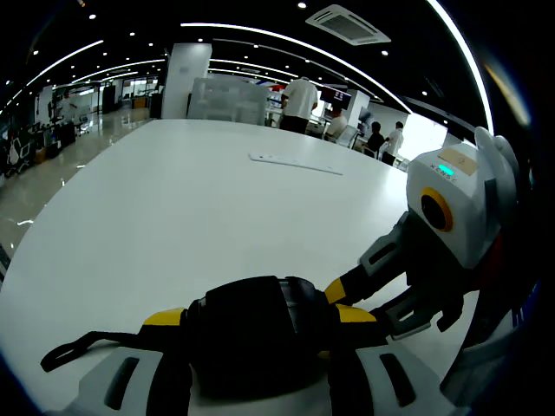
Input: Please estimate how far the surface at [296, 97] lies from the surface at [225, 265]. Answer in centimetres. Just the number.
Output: 269.4
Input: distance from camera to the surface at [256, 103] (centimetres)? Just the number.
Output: 107.4
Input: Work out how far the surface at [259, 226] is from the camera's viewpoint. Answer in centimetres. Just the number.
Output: 24.7
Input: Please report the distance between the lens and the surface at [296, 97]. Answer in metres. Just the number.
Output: 2.178
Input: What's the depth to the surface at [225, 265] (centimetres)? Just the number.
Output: 18.3
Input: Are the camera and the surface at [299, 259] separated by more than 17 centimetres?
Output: yes
